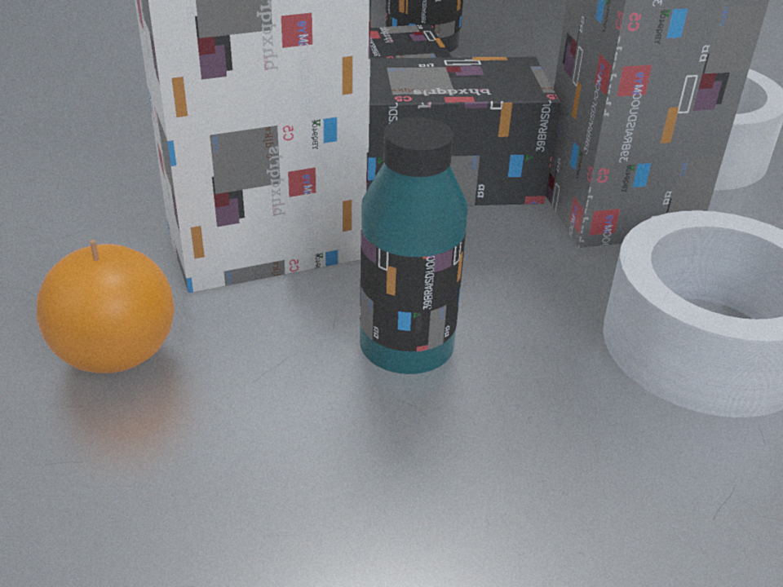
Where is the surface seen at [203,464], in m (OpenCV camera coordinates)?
(-0.082, 0.075, 0.394)

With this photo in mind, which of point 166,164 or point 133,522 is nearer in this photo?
point 133,522

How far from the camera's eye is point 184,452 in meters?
0.399

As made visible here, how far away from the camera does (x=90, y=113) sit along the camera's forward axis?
64.9cm

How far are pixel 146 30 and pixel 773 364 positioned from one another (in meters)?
0.327

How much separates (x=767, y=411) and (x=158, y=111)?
0.328 m

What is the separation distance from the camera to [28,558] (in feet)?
1.160

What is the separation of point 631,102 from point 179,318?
265 millimetres

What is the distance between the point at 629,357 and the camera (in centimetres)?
44.3

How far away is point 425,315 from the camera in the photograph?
0.422 metres

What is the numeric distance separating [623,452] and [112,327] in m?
0.236

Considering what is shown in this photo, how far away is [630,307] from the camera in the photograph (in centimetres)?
43.2

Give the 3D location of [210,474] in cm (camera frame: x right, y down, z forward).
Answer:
(-7.8, 7.8, 39.0)

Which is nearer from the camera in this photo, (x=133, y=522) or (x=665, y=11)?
(x=133, y=522)

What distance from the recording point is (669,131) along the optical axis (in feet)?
1.626

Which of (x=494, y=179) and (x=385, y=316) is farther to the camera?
(x=494, y=179)

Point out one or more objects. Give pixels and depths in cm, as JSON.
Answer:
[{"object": "box", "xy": [481, 117], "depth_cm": 52.9}]

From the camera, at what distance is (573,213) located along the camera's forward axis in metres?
0.535
